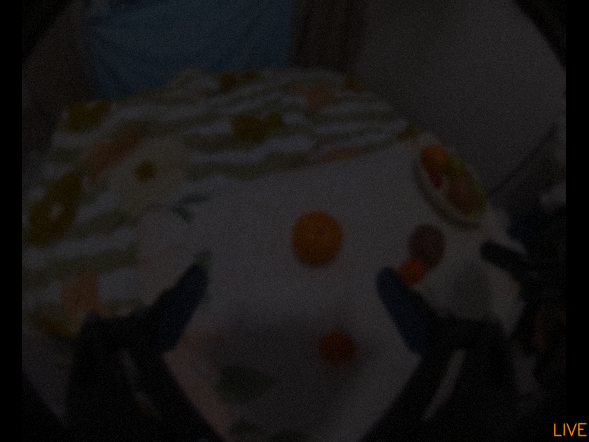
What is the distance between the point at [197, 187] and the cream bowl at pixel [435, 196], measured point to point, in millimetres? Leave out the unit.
532
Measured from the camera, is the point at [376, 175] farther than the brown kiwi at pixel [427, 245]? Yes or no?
yes
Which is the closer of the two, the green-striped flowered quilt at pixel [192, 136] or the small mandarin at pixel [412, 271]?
small mandarin
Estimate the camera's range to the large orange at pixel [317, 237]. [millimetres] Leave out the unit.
213
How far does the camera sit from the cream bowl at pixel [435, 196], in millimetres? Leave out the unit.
292
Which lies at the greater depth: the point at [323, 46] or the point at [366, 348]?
point at [323, 46]
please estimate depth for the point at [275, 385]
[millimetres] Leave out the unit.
157
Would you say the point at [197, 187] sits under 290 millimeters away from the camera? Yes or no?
no
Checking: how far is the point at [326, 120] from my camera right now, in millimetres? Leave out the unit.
758
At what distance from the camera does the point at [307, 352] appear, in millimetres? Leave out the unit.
181
